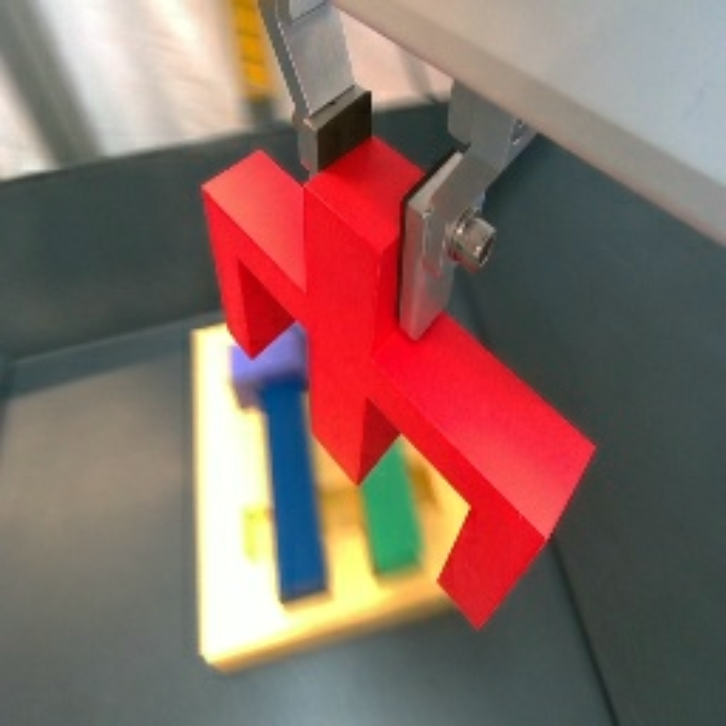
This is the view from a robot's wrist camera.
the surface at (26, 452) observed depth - 44.9 cm
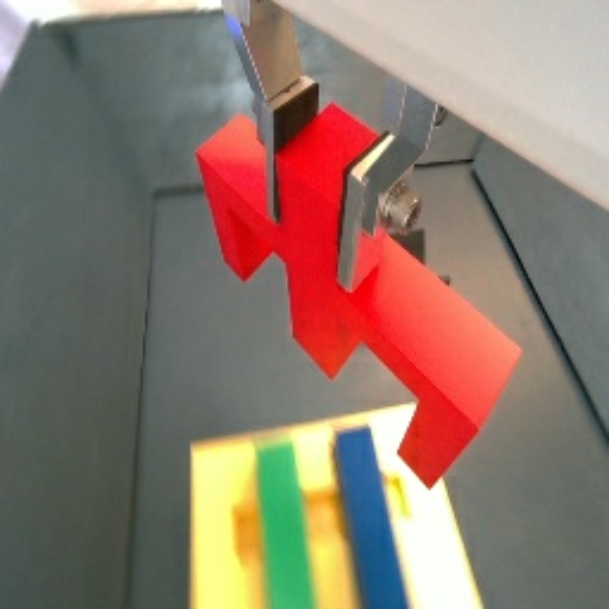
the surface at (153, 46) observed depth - 57.5 cm
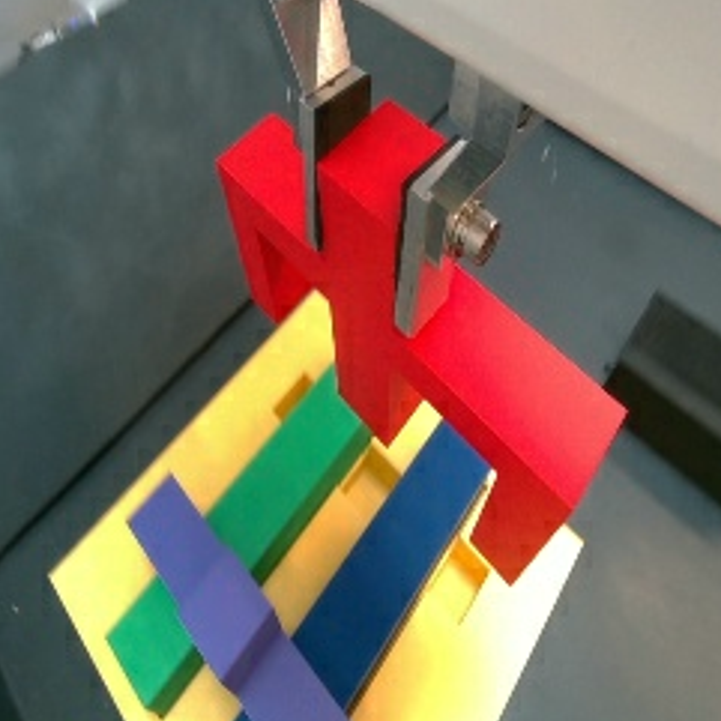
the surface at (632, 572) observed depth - 33.4 cm
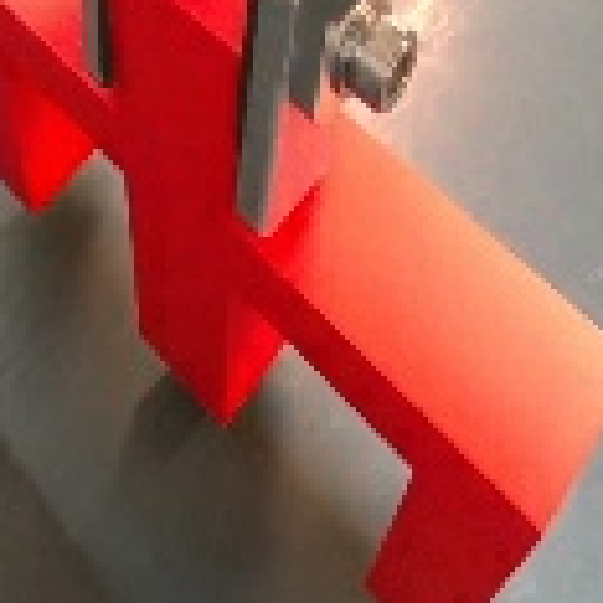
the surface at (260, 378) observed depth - 21.6 cm
